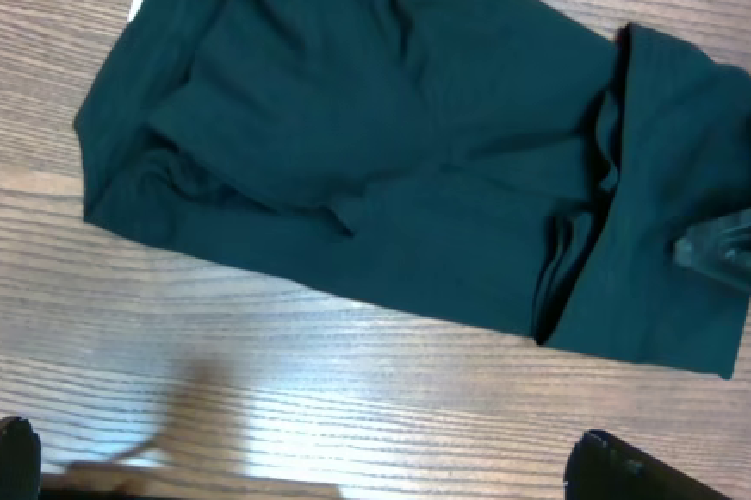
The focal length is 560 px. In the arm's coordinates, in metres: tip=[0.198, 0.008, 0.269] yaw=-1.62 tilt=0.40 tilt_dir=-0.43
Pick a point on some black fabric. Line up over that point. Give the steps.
Black fabric: at (364, 128)
Where the gripper would land: (240, 264)
Gap right in the image ≈ 0.082 m
Gap up in the image ≈ 0.090 m
Image right, in the arm's axes = (cos(yaw), sin(yaw)) = (cos(-1.62), sin(-1.62)) = (-0.049, -0.999)
Image up, in the arm's axes = (-sin(yaw), cos(yaw)) = (0.999, -0.049)
Move = gap right * image right + gap up * image up = 0.082 * (-0.049, -0.999) + 0.090 * (0.999, -0.049) = (0.086, -0.086) m
Target = tip + move = (0.198, 0.008) + (0.086, -0.086) = (0.284, -0.078) m
Distance to move = sqrt(0.086^2 + (-0.086)^2) = 0.122 m
Lined up before the move (within 0.02 m)? 0.122 >= 0.02, so no
